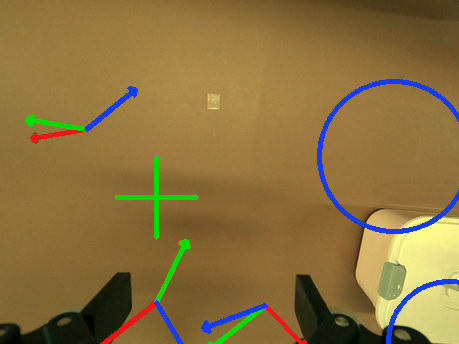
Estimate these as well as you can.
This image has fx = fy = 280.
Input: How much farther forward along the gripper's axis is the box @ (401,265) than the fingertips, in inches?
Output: 12
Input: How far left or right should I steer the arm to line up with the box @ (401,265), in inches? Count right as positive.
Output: 12
